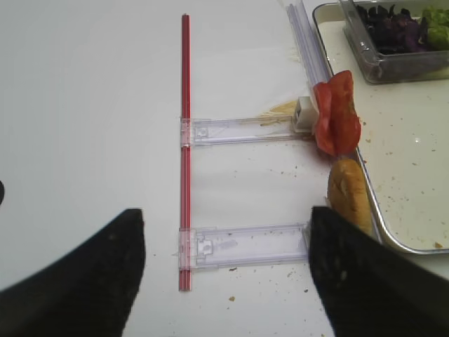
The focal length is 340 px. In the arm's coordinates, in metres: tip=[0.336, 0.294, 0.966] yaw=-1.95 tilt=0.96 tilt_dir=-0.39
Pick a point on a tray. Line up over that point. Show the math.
Tray: pixel (404, 142)
Spot straight below the gripper: (220, 321)
Offset right in the image ~ 0.208 m
Offset up in the image ~ 0.182 m
Image right, in the arm's axes = (cos(yaw), sin(yaw)) = (cos(-1.95), sin(-1.95)) = (-0.370, -0.929)
Image up, in the arm's axes = (-sin(yaw), cos(yaw)) = (0.929, -0.370)
Move = offset right * image right + offset up * image up = 0.208 * (-0.370, -0.929) + 0.182 * (0.929, -0.370) = (0.092, -0.261) m
Goal = tip + move = (0.336, 0.294) + (0.092, -0.261) = (0.428, 0.033) m
Distance to move = sqrt(0.092**2 + (-0.261)**2) = 0.277 m
Lined up before the move (within 0.02 m)? 0.277 >= 0.02, so no
